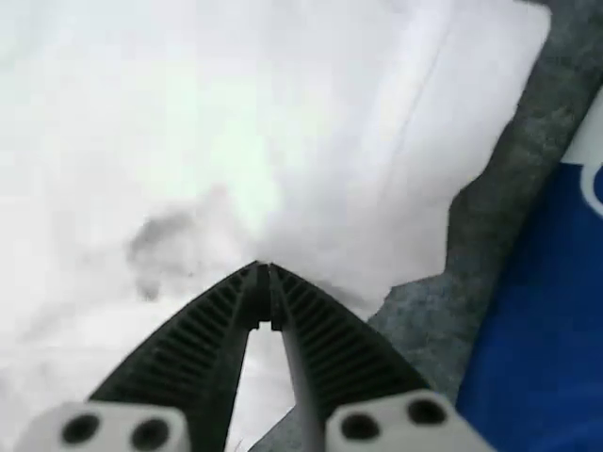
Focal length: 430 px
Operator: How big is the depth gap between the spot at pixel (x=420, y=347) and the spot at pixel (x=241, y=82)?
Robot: About 3.4 cm.
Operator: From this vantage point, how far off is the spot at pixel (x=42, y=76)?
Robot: About 11.9 cm.
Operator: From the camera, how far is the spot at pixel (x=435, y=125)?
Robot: About 11.7 cm.
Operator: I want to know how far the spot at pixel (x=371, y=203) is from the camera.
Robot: About 12.8 cm.
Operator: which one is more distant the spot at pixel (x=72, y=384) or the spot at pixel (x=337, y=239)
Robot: The spot at pixel (x=72, y=384).
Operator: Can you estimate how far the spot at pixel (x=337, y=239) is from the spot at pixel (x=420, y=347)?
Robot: About 5.5 cm.
